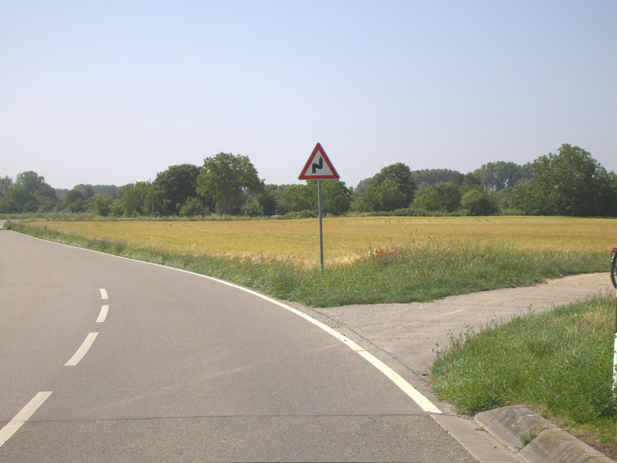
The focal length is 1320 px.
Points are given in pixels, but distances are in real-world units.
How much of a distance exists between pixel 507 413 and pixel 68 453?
10.6ft

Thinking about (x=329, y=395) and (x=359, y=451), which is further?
(x=329, y=395)

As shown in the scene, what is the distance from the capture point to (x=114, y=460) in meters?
8.19

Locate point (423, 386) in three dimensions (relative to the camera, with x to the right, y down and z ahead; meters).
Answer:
(0.99, 1.33, 11.42)

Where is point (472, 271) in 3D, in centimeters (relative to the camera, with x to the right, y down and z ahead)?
(289, 70, 2334)

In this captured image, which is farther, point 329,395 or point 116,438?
point 329,395

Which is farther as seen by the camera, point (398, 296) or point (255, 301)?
point (255, 301)

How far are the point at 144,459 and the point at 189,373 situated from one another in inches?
169

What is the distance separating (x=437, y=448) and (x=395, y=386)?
291 centimetres

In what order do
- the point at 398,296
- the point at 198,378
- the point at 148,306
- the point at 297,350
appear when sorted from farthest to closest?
1. the point at 148,306
2. the point at 398,296
3. the point at 297,350
4. the point at 198,378

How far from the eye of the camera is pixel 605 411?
27.3 ft

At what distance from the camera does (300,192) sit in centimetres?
2628

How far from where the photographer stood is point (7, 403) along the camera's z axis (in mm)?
10947

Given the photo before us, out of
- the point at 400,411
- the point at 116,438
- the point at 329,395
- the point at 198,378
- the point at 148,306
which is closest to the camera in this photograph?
the point at 116,438

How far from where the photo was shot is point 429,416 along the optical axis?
32.2 ft

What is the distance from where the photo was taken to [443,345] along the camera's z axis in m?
14.6

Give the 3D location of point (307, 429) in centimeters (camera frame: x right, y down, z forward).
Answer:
(0, 137, 923)

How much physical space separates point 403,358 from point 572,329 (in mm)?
1817

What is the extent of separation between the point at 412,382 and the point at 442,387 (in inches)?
13.0

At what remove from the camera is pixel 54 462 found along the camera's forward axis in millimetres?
8167

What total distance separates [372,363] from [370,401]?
258 cm

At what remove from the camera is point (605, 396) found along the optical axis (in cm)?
833

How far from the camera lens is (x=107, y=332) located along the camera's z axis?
56.8 feet
